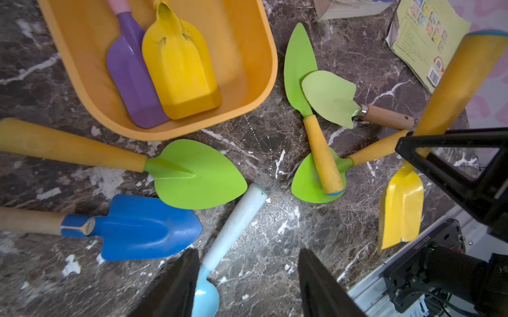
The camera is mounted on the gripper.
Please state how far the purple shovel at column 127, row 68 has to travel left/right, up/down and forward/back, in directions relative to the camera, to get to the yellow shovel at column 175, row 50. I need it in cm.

5.0 right, 1.5 up, 0.5 back

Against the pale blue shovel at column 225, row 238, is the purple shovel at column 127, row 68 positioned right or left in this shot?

left

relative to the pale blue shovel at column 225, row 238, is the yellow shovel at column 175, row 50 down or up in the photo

up

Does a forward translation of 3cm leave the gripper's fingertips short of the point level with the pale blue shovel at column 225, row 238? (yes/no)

Yes.

